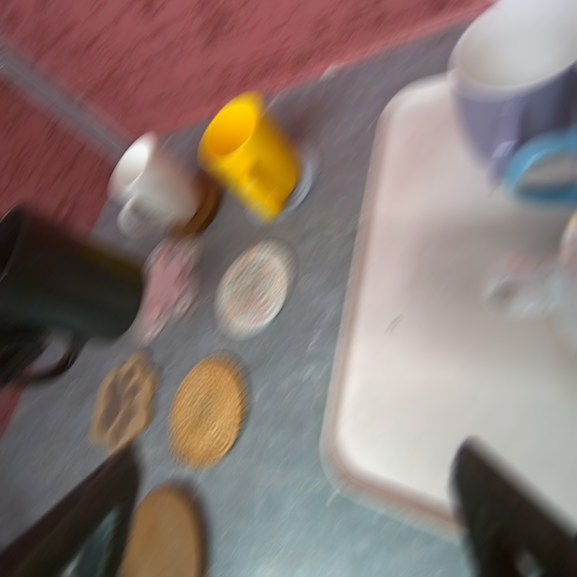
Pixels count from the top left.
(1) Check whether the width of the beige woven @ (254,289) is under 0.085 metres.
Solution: no
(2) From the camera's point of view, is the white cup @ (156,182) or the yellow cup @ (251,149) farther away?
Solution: white cup
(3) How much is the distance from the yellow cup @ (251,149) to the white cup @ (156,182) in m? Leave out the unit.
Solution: 0.163
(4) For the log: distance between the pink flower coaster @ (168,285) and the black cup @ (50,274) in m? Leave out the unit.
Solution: 0.254
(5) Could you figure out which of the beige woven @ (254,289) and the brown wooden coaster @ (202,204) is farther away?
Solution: brown wooden coaster
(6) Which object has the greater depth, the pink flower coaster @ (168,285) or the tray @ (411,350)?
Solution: pink flower coaster
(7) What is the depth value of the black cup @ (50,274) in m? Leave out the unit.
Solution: 0.230
